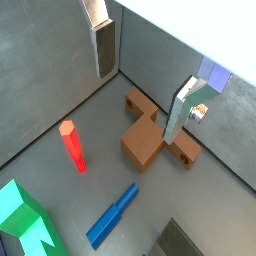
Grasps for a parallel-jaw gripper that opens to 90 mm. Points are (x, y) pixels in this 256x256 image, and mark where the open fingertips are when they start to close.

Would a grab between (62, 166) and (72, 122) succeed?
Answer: Yes

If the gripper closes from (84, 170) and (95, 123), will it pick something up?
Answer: No

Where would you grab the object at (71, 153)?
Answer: [[59, 151], [84, 135]]

